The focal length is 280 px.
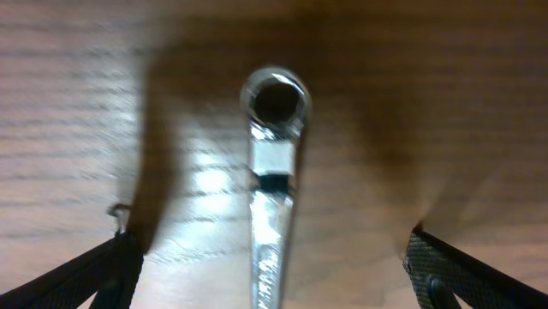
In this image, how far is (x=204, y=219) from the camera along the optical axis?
91 mm

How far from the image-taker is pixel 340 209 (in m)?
0.088

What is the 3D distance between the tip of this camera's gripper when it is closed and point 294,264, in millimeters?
12

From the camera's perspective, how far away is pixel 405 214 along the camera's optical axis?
89 millimetres

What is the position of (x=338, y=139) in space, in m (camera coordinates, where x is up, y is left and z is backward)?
(0.004, -0.018, -0.076)

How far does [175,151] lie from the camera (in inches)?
3.09

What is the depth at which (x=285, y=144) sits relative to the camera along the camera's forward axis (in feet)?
0.243

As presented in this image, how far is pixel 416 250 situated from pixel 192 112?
0.267ft

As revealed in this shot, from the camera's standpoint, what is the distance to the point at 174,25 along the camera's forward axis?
0.204 feet

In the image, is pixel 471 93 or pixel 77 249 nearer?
pixel 471 93

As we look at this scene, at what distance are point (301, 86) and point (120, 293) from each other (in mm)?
81

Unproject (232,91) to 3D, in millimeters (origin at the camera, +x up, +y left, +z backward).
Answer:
(15, 10, -70)

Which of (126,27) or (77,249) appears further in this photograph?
(77,249)

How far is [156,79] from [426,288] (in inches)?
3.80

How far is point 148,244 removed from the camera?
9.7 centimetres

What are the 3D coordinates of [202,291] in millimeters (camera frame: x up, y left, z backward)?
(-55, 27, -110)

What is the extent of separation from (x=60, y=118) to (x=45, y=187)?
2.6cm

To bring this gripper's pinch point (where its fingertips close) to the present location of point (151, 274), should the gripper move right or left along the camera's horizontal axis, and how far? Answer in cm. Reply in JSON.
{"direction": "left", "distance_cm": 4.6}

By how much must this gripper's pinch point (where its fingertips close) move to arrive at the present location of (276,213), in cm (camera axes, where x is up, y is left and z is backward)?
(1.7, -0.2, 1.1)

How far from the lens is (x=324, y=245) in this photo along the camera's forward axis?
96mm

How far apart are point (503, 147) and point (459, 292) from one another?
4.1cm

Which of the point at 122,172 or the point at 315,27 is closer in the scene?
the point at 315,27

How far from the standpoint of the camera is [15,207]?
0.293 feet

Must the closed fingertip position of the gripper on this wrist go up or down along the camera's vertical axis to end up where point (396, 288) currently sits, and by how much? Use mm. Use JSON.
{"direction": "down", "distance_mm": 18}

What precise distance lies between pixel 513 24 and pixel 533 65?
0.040ft
